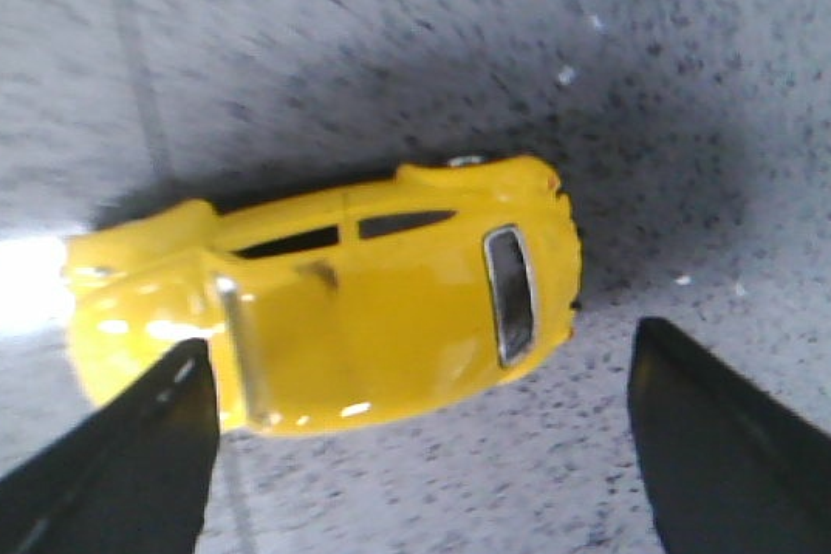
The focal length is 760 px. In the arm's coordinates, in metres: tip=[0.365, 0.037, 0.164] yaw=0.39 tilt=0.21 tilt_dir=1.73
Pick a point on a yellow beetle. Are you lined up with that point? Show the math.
Yellow beetle: at (379, 300)
Spot straight below the gripper: (429, 334)
Error right in the image ≈ -0.009 m
Error up in the image ≈ 0.007 m
Image right, in the arm's axes = (cos(yaw), sin(yaw)) = (cos(0.39), sin(0.39)) = (0.925, 0.380)
Image up, in the arm's axes = (-sin(yaw), cos(yaw)) = (-0.380, 0.925)
Move = error right · image right + error up · image up = -0.009 · (0.925, 0.380) + 0.007 · (-0.380, 0.925) = (-0.011, 0.003) m
New position = tip + move = (0.365, 0.037) + (-0.011, 0.003) = (0.354, 0.040) m
Length of the move = √((-0.011)² + 0.003²) = 0.011 m
Lined up (within 0.02 m)? 0.011 < 0.02, so yes
